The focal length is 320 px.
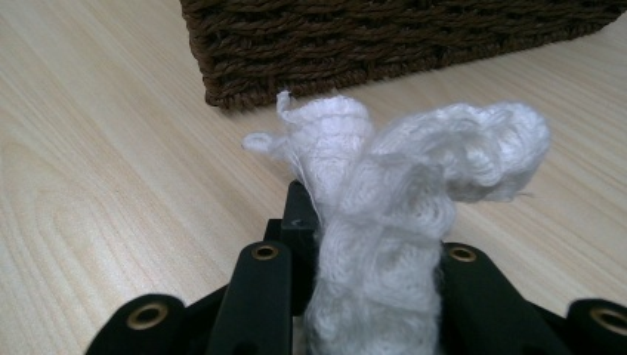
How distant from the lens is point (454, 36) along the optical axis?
0.575 ft

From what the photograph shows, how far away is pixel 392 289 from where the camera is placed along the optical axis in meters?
0.064

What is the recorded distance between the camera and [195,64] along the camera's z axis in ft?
0.620

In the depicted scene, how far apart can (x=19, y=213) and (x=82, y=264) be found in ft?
0.135

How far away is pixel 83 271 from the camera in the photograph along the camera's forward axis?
13.1 centimetres

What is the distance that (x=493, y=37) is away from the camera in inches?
7.33

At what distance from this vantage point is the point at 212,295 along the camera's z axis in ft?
0.231

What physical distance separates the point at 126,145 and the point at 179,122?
0.028 metres

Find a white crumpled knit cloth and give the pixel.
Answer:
(383, 222)

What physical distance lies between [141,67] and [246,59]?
0.081m

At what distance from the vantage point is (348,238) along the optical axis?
0.227 feet

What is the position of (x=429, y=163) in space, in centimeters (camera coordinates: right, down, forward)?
(2.5, -0.3, 6.9)

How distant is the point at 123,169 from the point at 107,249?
39 mm

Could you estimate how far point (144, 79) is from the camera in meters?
0.183

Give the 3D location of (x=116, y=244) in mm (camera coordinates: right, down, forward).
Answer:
(-84, 29, 137)

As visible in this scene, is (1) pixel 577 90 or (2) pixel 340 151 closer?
(2) pixel 340 151

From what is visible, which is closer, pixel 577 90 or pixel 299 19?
pixel 299 19

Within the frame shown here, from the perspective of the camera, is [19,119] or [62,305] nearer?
[62,305]
